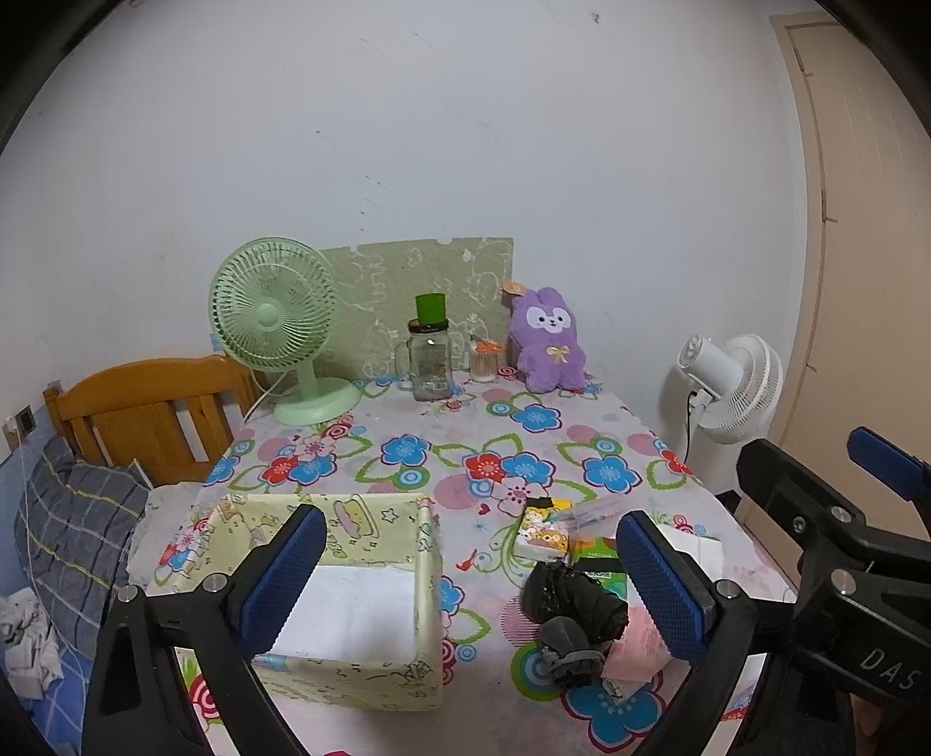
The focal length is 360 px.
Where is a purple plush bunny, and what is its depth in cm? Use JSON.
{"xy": [551, 360], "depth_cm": 64.8}
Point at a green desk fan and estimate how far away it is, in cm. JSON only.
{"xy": [273, 292], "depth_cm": 43.8}
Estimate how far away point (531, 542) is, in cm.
32.2
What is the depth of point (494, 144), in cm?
57.4
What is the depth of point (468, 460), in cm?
48.3
